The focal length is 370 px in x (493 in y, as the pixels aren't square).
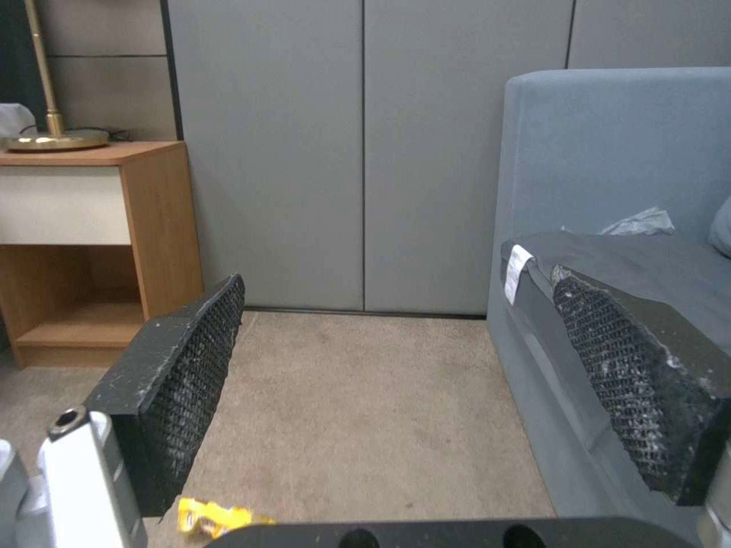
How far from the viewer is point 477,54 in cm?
94.7

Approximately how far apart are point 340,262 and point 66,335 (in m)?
0.80

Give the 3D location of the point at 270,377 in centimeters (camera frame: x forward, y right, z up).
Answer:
(99.8, -25.5, -20.9)

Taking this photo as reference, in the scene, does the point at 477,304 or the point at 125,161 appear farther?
the point at 477,304

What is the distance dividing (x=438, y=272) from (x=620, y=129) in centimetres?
55.0

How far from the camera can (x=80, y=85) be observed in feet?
3.39

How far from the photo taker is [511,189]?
913mm

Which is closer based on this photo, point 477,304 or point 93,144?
point 93,144

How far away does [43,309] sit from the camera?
1124mm

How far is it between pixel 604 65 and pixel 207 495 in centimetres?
116.8

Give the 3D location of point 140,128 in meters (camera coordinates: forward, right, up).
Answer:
(1.060, -0.644, 0.311)

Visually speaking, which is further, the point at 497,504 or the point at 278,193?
the point at 278,193

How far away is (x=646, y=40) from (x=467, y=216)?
1.728 ft

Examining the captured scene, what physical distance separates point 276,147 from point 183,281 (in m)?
0.39

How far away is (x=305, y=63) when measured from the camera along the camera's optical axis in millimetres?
975

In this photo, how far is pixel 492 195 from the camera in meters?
1.07

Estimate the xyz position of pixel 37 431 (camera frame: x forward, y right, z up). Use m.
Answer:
(0.840, -0.743, -0.269)

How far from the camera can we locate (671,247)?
2.557ft

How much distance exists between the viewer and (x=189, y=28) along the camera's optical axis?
96.2 cm

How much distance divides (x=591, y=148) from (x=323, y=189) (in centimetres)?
69.0

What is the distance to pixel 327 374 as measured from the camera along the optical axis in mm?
1011
